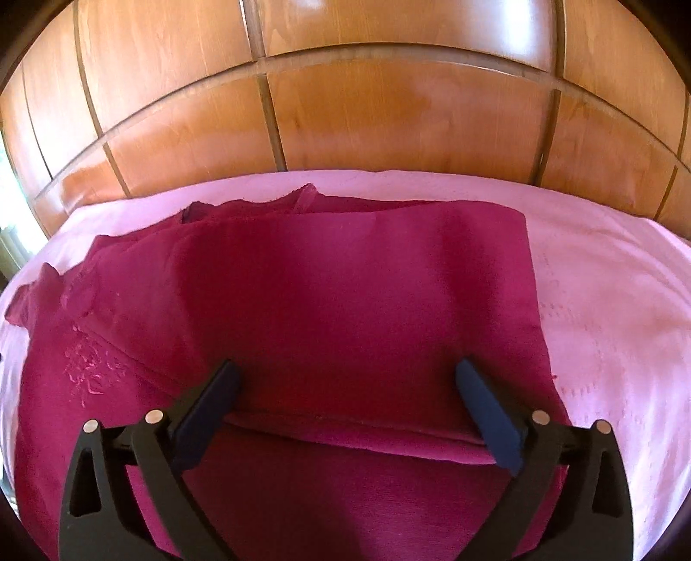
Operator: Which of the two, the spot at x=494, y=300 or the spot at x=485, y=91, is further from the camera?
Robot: spot at x=485, y=91
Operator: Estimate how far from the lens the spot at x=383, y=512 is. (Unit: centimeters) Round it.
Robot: 7
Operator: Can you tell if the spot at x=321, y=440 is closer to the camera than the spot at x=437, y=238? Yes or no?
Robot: yes
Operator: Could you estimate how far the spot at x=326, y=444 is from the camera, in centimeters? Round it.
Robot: 9
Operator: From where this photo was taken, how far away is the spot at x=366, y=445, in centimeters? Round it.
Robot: 9
